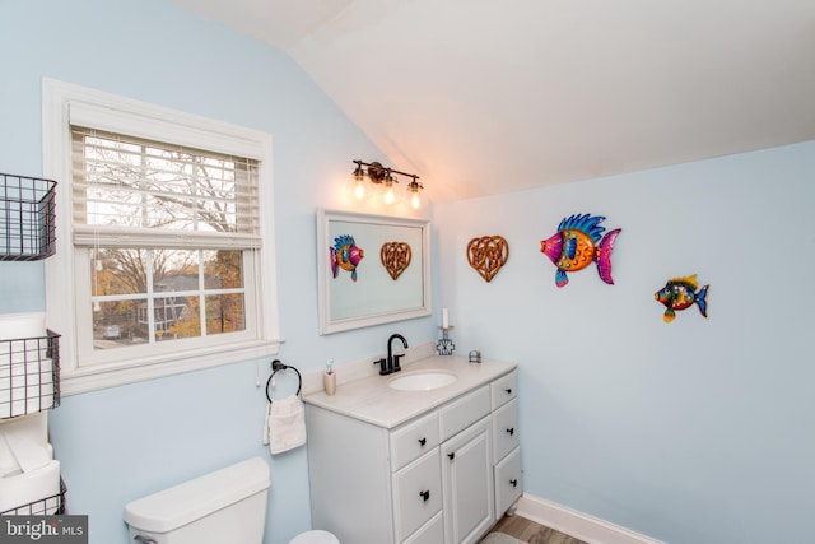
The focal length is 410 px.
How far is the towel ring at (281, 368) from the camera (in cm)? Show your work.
Opposite edges: (272, 360), (272, 402)
True size ≈ 18.7 cm
Size in the image = 402 - 360 = 42 px
Distance from the camera = focal length × true size / size in the image = 410 × 18.7 / 42 = 182.5 cm
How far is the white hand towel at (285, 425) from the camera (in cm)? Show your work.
Opposite edges: (285, 397), (285, 452)
True size ≈ 23.9 cm
Size in the image = 452 - 397 = 55 px
Distance from the camera = focal length × true size / size in the image = 410 × 23.9 / 55 = 178.2 cm
